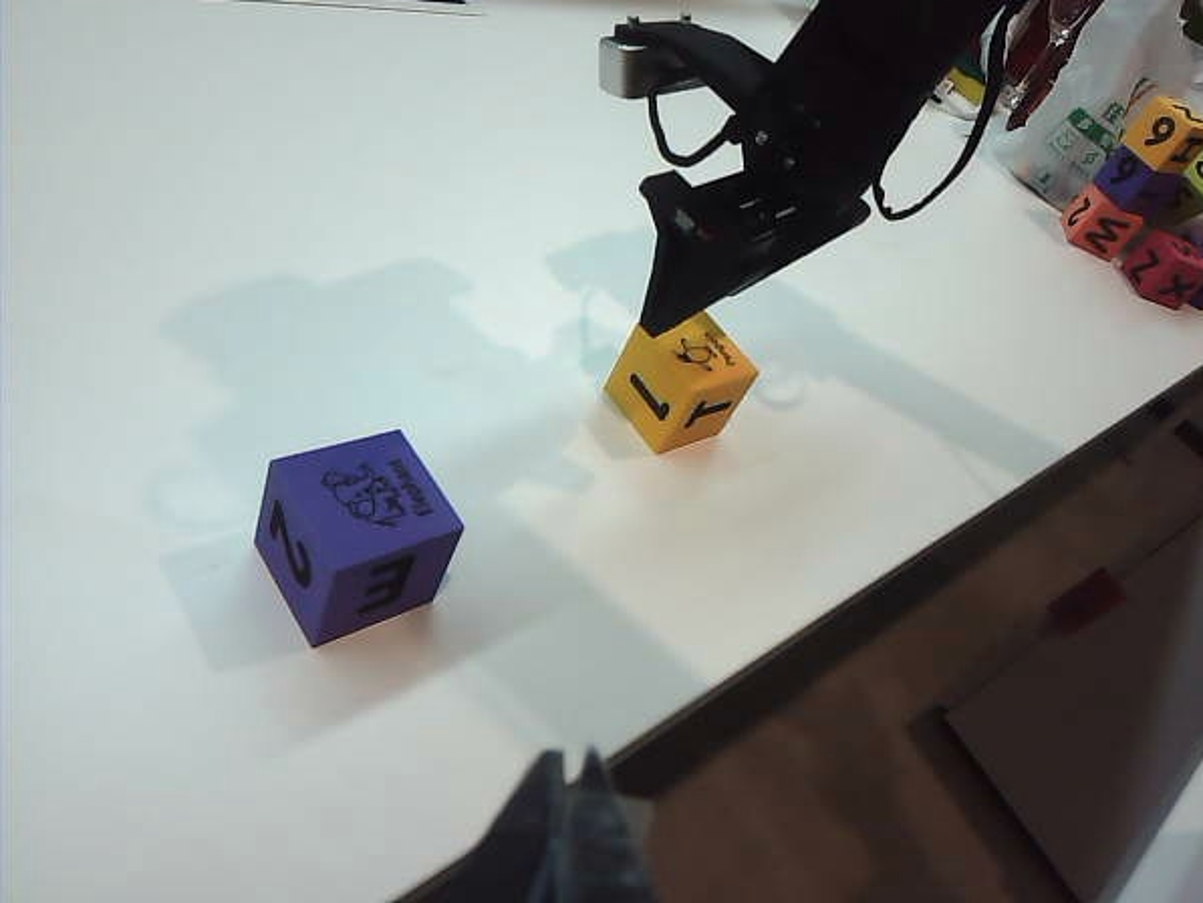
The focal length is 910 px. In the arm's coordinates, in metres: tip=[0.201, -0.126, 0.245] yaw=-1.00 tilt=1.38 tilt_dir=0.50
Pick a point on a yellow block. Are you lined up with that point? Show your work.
Yellow block: at (676, 383)
Spot straight below the gripper: below the image
Error right in the image ≈ 0.079 m
Error up in the image ≈ 0.313 m
Image right, in the arm's axes = (cos(yaw), sin(yaw)) = (cos(-1.00), sin(-1.00)) = (0.540, -0.841)
Image up, in the arm's axes = (-sin(yaw), cos(yaw)) = (0.841, 0.540)
Move = error right × image right + error up × image up = 0.079 × (0.540, -0.841) + 0.313 × (0.841, 0.540) = (0.306, 0.103) m
Goal = tip + move = (0.201, -0.126) + (0.306, 0.103) = (0.507, -0.023) m
Distance to move = √(0.306² + 0.103²) = 0.323 m
Lined up (within 0.02 m)? 0.323 ≥ 0.02, so no
